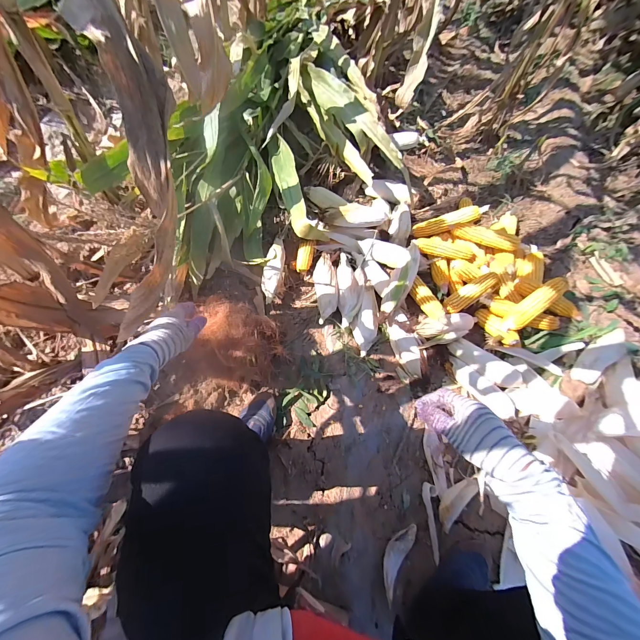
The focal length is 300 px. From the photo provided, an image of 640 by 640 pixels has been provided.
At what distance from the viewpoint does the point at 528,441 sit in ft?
1.989

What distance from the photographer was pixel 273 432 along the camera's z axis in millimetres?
702

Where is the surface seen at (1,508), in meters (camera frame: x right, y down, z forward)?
(-0.234, 0.139, 0.222)

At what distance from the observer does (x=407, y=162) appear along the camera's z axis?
1.114 metres

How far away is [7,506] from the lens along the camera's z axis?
0.738 ft

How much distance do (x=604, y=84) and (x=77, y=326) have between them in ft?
7.030

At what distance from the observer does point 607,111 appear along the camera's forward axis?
1.241 meters

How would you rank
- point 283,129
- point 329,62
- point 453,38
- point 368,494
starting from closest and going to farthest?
point 368,494 < point 283,129 < point 329,62 < point 453,38

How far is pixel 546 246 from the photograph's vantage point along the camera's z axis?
908mm

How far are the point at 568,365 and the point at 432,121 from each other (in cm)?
103.4

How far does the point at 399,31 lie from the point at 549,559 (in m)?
1.424

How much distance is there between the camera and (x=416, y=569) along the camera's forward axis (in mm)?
610

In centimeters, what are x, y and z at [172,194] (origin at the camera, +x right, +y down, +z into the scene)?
(-14.0, -11.9, 28.6)

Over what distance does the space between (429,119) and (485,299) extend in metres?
0.863

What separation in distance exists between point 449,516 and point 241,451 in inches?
22.45

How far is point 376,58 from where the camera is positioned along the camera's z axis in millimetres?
1017

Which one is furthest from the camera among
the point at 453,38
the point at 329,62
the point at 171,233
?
the point at 453,38

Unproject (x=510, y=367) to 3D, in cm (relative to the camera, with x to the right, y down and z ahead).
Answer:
(46.2, 11.5, 73.1)

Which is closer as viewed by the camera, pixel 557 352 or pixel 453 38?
pixel 557 352

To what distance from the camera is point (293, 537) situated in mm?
624

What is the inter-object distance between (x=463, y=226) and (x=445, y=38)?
1.161m

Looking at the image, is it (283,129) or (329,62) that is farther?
(329,62)

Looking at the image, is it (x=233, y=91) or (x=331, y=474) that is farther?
(x=233, y=91)
